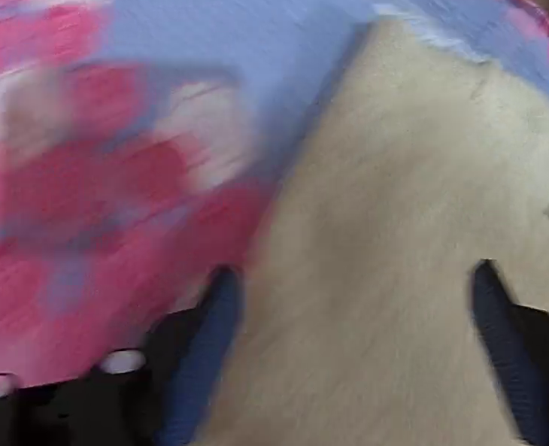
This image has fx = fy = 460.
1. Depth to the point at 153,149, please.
Approximately 15.0 centimetres.
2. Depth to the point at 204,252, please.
Approximately 14.8 centimetres.
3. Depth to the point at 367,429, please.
Approximately 14.8 centimetres.
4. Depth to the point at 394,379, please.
Approximately 15.6 centimetres.
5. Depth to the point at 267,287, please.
Approximately 15.2 centimetres.
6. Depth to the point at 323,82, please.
Approximately 18.4 centimetres.
